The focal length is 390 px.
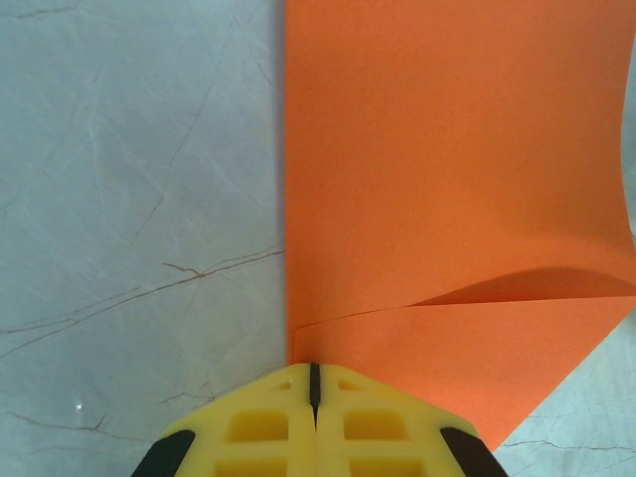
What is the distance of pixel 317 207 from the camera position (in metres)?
0.086

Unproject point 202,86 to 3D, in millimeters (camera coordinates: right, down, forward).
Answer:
(-21, -30, 75)

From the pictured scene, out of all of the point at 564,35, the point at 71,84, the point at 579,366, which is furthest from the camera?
the point at 579,366

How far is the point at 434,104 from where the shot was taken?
0.089 metres

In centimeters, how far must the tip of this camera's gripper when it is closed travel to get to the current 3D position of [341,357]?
0.9

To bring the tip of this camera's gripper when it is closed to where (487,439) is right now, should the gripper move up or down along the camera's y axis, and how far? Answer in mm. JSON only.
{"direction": "down", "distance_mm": 24}

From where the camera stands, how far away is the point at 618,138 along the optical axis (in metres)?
0.107

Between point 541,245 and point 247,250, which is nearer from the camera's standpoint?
point 247,250

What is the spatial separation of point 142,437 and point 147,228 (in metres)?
0.047

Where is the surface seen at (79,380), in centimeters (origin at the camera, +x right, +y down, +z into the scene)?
(-4.8, 2.9, 7.9)

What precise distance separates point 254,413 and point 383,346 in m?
0.038

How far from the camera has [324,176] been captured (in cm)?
8.5

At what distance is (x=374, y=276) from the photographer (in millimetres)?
92

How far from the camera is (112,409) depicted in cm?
8.3

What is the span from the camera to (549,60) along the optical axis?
95 millimetres

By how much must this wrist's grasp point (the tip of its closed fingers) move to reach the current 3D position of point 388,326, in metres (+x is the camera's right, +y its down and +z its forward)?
(0.018, -0.014, 0.003)

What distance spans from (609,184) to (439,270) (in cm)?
5.8

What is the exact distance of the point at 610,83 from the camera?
0.103 metres

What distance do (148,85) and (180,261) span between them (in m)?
0.035

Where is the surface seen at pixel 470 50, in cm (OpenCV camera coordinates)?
(3.6, -4.4, 8.9)

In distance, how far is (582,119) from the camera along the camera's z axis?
4.01 inches

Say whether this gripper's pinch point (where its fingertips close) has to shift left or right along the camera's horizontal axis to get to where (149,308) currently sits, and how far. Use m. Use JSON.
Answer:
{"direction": "left", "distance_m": 0.035}

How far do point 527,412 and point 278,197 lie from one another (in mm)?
100

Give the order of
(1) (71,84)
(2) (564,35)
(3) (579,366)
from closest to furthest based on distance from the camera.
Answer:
(1) (71,84) < (2) (564,35) < (3) (579,366)

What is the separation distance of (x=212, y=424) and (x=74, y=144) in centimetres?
5.6

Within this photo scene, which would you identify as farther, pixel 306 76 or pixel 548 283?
pixel 548 283

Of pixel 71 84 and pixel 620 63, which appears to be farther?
pixel 620 63
